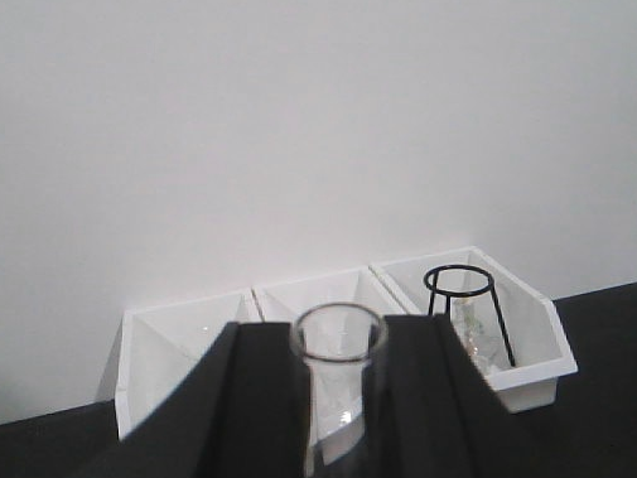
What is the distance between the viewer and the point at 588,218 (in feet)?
3.012

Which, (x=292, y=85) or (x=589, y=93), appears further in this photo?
(x=589, y=93)

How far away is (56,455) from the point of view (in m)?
0.725

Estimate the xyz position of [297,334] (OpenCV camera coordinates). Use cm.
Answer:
(-0.4, 1.7, 10.9)

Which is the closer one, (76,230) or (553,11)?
(76,230)

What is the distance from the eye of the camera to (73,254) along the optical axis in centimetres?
74.2

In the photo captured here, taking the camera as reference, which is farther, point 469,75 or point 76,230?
point 469,75

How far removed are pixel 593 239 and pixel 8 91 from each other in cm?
80.3

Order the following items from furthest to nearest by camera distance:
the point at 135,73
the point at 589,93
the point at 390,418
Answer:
1. the point at 589,93
2. the point at 135,73
3. the point at 390,418

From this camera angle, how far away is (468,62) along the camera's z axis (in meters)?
0.785

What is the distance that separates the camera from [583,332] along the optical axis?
85.7 centimetres

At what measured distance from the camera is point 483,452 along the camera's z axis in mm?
80

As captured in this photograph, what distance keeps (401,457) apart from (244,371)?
0.030 metres

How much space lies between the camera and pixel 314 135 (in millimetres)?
767

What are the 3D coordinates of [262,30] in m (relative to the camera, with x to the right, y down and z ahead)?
(-0.064, -0.239, 0.707)

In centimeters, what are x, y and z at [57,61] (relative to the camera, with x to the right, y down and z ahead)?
(-27.8, -19.0, 66.6)

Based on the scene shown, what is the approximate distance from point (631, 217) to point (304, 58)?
562 mm

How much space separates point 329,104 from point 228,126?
0.126 m

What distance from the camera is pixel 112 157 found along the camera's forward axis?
71.5cm

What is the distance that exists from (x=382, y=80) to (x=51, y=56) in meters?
0.377

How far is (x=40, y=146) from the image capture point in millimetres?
692

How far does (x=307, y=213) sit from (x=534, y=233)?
34.5cm

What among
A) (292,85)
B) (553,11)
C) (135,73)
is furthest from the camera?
(553,11)
